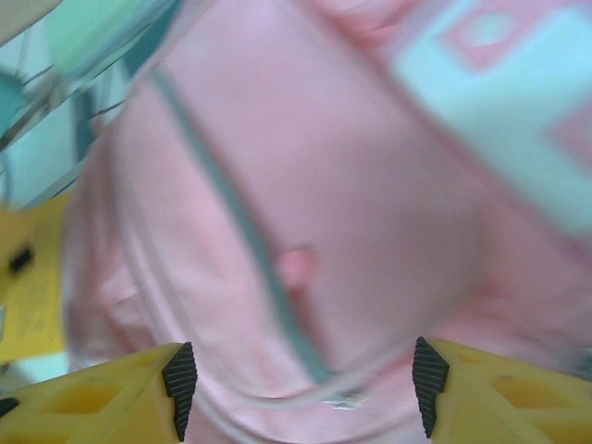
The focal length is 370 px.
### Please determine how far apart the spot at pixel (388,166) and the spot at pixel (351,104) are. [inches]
The distance is about 1.4 inches.

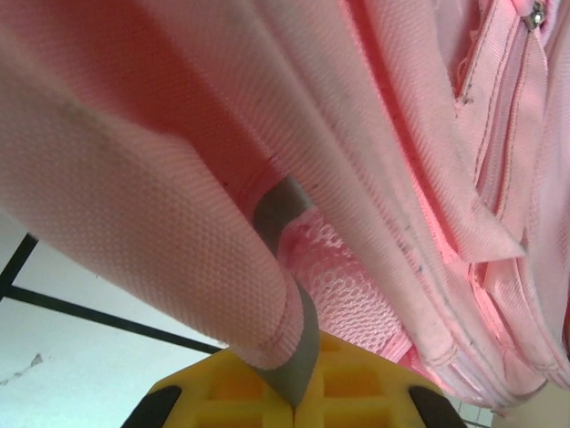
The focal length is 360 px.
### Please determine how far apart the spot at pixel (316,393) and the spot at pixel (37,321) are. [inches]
The distance is about 3.9 inches.

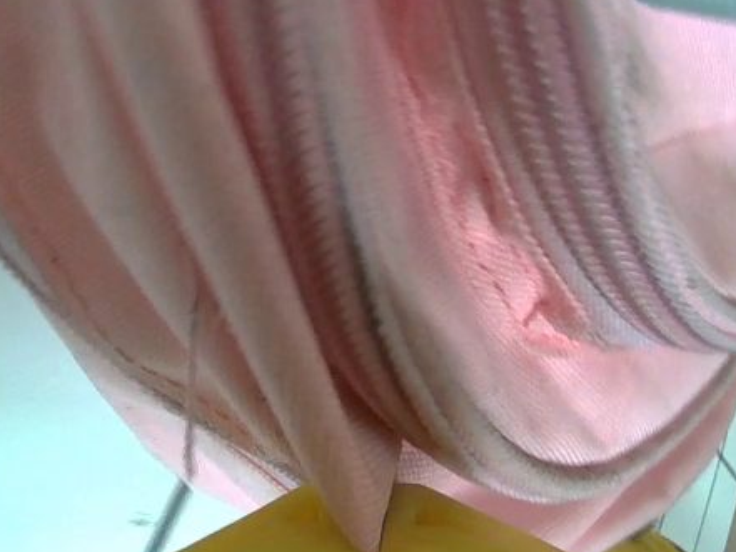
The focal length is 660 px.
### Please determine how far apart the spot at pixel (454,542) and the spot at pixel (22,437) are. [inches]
The distance is about 4.6 inches.

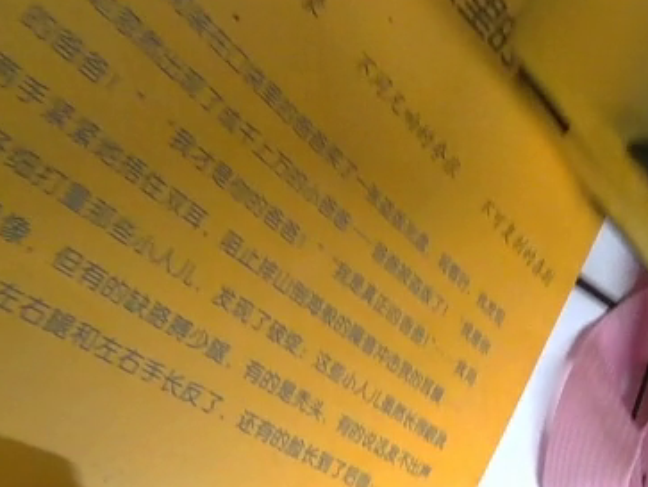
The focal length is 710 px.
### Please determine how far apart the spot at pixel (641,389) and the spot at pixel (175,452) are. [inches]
The distance is about 6.0 inches.

